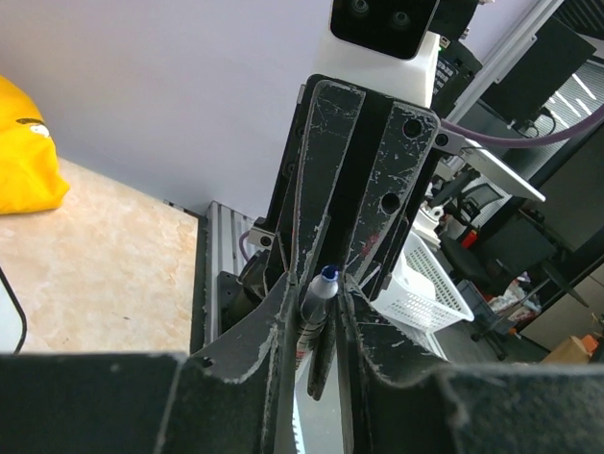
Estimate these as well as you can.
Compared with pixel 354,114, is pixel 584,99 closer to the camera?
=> No.
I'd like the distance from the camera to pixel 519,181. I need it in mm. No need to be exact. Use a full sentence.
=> Pixel 519,181 sits 992 millimeters from the camera.
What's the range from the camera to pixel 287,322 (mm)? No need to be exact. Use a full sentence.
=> The camera's distance to pixel 287,322 comes out to 125 millimeters.
